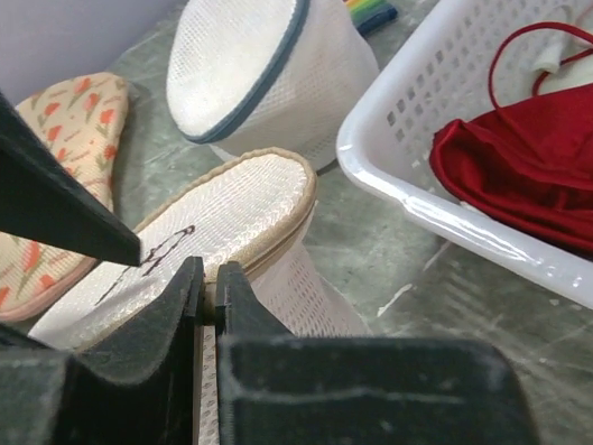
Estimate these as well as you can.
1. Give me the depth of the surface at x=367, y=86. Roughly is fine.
Close to 379 mm.
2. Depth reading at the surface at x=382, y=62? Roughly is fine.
Approximately 449 mm.
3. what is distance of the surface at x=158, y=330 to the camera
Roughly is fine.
About 86 mm.
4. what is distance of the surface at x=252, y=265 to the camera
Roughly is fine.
Approximately 171 mm.
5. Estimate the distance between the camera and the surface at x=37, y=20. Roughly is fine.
Looks like 556 mm.
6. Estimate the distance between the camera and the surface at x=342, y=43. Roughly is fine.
It's about 351 mm away.
